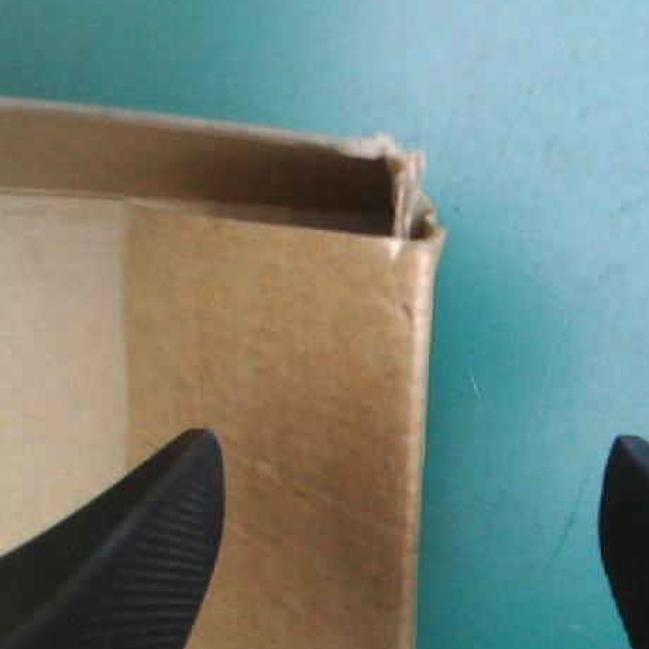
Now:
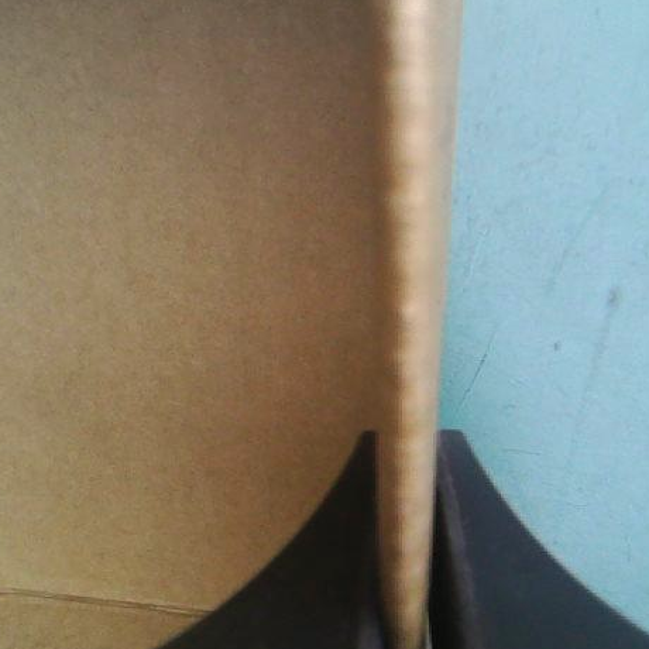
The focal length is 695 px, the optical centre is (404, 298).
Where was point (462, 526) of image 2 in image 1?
on the gripper
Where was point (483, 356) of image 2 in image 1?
[570, 512]
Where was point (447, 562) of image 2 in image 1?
on the gripper
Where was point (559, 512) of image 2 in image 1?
out of view
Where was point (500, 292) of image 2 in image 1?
[593, 416]
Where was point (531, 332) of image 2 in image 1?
hidden
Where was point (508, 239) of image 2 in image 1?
[605, 332]
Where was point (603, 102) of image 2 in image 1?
out of view
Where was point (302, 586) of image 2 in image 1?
on the gripper
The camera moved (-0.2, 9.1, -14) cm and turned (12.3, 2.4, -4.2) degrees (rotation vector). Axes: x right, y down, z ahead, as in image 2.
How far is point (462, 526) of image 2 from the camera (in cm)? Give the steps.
Same point in image 1: it moves with the camera, so can't triangulate
Depth: about 8.8 cm
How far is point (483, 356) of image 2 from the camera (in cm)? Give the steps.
Same point in image 1: (570, 512)
Lens distortion: small
Without the rotation = (570, 512) rotated by (-12.3, -2.4, 4.2) degrees = (531, 699)
Parallax in y = 699 - 356 = 343 px
Pixels from centre = 699 - 298 = 401 px
Depth = (focal length * move down - pixels from centre * move ahead) / parallax = (695 * 9.1 - 401 * (-14)) / 343 = (6324.5 - (-5614)) / 343 = 11938.5 / 343 = 34.8 cm
